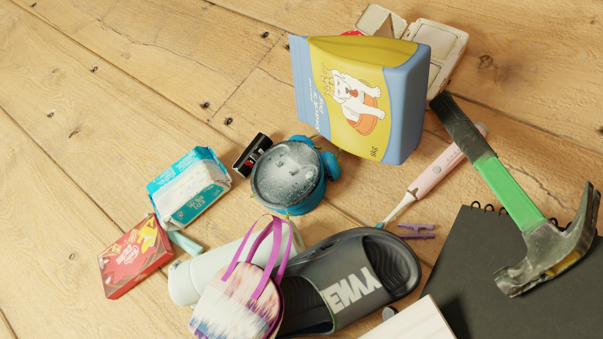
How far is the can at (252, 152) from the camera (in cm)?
74.3
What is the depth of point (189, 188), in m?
0.709
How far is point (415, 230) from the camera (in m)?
0.589
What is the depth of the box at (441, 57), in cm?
68.2
